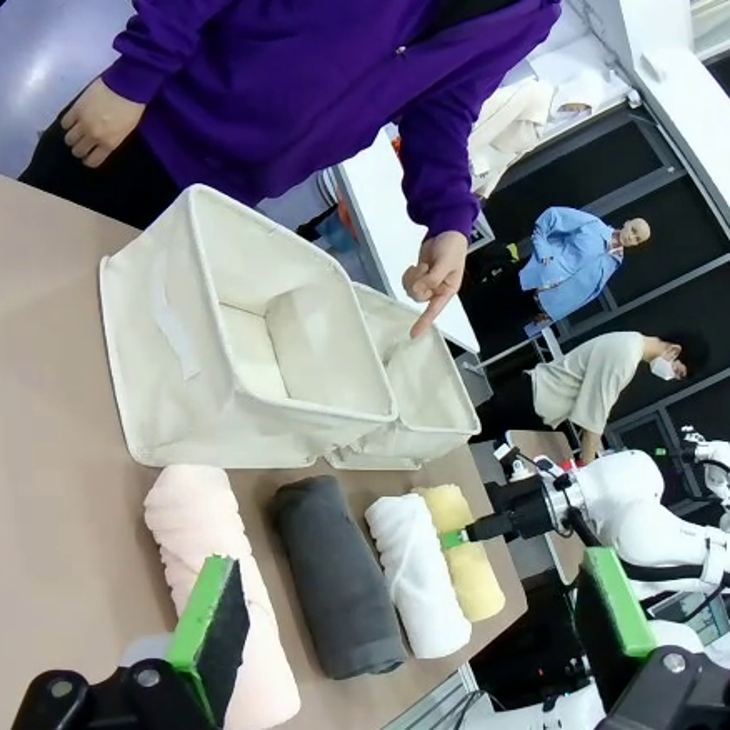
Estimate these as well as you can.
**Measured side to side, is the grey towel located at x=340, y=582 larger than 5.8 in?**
No.

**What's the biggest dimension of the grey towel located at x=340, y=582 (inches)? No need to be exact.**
8 in.

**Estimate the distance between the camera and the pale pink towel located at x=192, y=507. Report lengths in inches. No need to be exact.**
17 in.

